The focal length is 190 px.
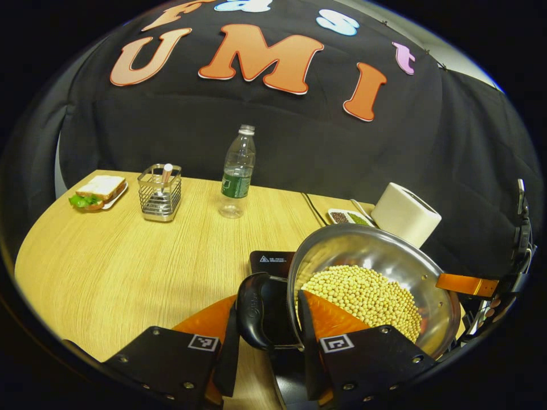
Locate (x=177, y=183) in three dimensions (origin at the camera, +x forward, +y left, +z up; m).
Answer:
(0.381, 0.223, 0.058)

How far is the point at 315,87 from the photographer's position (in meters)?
0.487

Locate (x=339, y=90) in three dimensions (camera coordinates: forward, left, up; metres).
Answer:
(0.501, -0.242, 0.465)

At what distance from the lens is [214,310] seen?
0.104 m

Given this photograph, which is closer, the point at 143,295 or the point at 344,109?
the point at 143,295

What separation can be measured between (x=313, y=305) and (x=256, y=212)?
13.91 inches

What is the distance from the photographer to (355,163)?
69.6 centimetres

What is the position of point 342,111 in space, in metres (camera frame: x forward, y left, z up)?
(0.557, -0.255, 0.390)

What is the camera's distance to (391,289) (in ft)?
0.733

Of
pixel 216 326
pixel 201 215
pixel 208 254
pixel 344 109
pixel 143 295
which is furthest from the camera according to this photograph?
pixel 344 109

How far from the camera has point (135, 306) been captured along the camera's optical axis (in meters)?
0.162

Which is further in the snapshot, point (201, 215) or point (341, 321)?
point (201, 215)

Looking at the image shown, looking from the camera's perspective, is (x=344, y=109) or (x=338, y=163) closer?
(x=344, y=109)

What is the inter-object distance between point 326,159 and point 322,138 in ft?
0.319

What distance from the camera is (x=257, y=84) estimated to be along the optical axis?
47.1cm

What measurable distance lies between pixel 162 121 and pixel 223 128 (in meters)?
0.228

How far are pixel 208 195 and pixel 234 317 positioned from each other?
0.417 m

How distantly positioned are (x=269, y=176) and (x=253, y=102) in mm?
318

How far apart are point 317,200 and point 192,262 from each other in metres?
0.454

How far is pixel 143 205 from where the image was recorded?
0.314m

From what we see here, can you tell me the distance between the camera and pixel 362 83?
482 millimetres

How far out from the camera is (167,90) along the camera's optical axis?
0.414 m

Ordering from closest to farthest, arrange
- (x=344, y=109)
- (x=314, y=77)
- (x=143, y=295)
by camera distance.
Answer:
1. (x=143, y=295)
2. (x=314, y=77)
3. (x=344, y=109)
